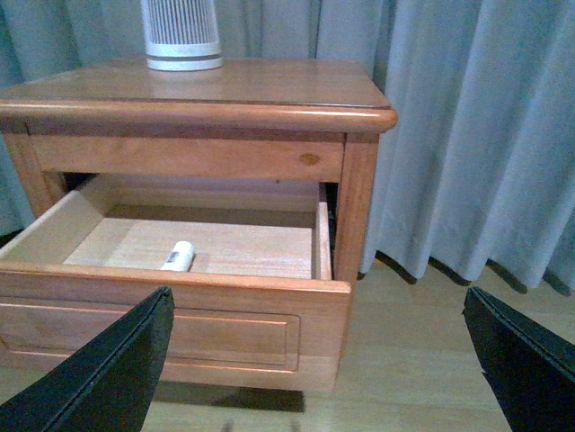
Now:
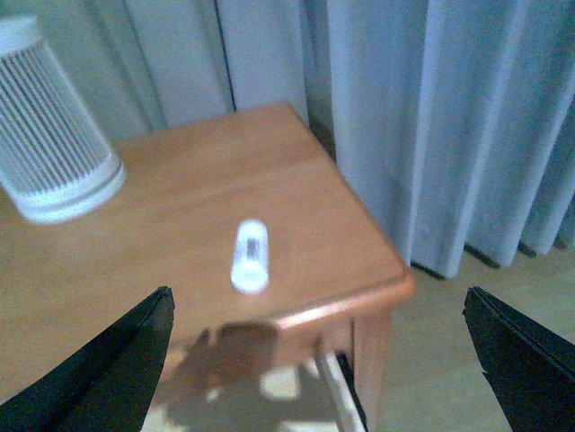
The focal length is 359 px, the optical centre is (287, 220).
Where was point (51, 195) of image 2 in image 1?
[170, 48]
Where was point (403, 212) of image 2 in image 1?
[433, 187]
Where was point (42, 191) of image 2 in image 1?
[166, 43]
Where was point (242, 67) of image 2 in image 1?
[329, 23]
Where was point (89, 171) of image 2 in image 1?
[201, 42]
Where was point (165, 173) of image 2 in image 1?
[249, 67]
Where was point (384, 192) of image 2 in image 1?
[421, 167]
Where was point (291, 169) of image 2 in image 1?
[339, 76]
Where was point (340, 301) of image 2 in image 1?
[337, 110]
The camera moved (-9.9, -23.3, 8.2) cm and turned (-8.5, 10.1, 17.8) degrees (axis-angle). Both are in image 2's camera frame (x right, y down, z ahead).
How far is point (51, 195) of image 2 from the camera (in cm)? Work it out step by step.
Match in image 1: (170, 48)
Lens distortion: small
With the camera's turn undone = (170, 48) rotated by (8.5, -10.1, -17.8) degrees = (15, 22)
Shift in y = 22 - 195 = -173 px
Pixels from centre = 22 - 220 = -198 px
Depth = (focal length × move down - pixels from centre × move ahead) / shift = (359 × (-23.3) - (-198) × 8.2) / (-173) = (-8364.7 - (-1623.6)) / (-173) = -6741.1 / (-173) = 39.0 cm
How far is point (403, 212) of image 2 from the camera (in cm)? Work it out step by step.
Match in image 1: (433, 187)
Lens distortion: small
With the camera's turn undone = (433, 187) rotated by (8.5, -10.1, -17.8) degrees = (343, 103)
Shift in y = 103 - 212 = -109 px
Pixels from centre = 103 - 220 = -117 px
Depth = (focal length × move down - pixels from centre × move ahead) / shift = (359 × (-23.3) - (-117) × 8.2) / (-109) = (-8364.7 - (-959.4)) / (-109) = -7405.3 / (-109) = 67.9 cm
